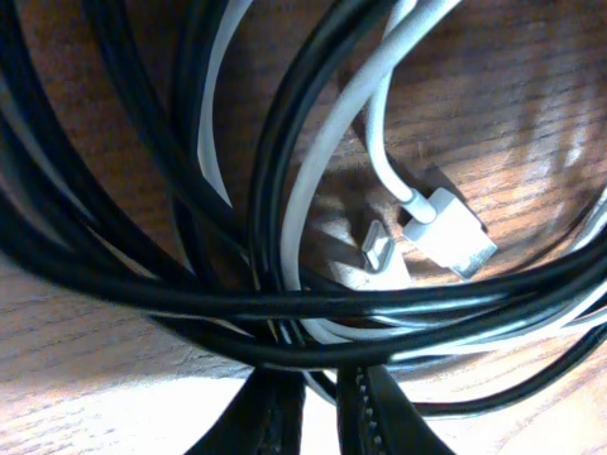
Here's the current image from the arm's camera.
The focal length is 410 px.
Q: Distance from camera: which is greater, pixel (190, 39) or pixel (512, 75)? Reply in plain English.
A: Pixel (512, 75) sits farther back.
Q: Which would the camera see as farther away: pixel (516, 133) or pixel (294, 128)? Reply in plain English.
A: That's pixel (516, 133).
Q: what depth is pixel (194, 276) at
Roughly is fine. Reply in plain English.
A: Somewhere near 74 millimeters.
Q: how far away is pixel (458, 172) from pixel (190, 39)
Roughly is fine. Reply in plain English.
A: My estimate is 61 millimeters.
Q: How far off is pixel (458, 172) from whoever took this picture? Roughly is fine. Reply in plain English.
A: Roughly 90 millimeters from the viewpoint.
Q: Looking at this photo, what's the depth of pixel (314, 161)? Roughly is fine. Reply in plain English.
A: I'd say 73 millimeters.
